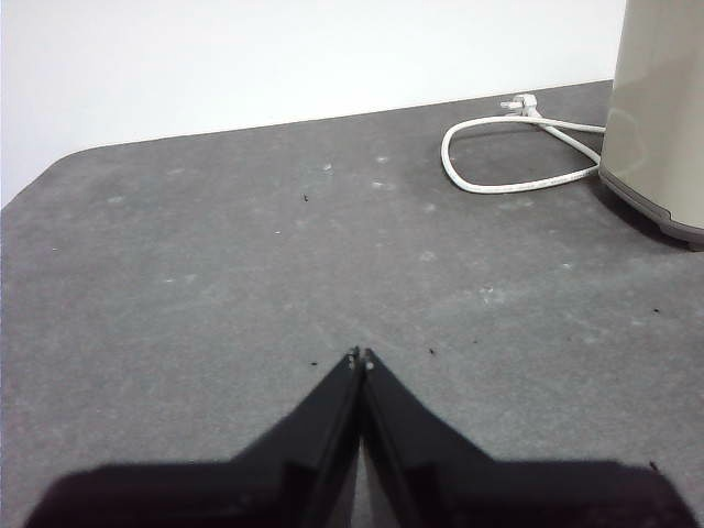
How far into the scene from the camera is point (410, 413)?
0.094 metres

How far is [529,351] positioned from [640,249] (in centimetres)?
15.0

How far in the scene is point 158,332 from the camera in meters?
0.353

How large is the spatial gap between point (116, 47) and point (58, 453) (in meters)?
0.578

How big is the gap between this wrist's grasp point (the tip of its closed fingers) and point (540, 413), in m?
0.169

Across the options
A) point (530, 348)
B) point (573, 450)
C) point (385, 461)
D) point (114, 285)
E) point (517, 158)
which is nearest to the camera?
point (385, 461)

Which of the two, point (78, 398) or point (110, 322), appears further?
point (110, 322)

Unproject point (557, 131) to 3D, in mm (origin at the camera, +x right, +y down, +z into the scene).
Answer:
(235, -159, 598)

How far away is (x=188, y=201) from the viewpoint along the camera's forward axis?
1.777 ft

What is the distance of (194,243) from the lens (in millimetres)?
460

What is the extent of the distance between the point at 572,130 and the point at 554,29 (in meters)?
0.231

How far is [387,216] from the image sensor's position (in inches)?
18.48

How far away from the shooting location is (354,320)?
1.127ft

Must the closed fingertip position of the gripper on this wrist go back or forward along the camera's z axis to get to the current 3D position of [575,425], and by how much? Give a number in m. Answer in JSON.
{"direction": "forward", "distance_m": 0.123}

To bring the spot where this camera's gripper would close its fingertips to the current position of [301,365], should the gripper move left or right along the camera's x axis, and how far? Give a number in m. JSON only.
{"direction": "left", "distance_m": 0.036}

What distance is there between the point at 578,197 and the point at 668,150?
0.112 m

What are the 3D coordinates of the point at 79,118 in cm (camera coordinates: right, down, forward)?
(-39.3, -20.5, 70.3)

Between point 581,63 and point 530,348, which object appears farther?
point 581,63

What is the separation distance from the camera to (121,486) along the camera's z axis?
0.054m

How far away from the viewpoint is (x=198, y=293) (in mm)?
390

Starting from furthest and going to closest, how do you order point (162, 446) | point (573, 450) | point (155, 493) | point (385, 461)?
1. point (162, 446)
2. point (573, 450)
3. point (385, 461)
4. point (155, 493)

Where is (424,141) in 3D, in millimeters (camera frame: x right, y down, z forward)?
(81, -156, 630)

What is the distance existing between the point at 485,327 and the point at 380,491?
24.1 cm

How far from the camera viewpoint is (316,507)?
0.237 feet

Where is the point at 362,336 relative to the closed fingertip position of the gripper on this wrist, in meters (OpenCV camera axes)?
(0.002, 0.020, 0.195)

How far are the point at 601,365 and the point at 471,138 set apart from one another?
397mm

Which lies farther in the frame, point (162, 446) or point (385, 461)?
point (162, 446)
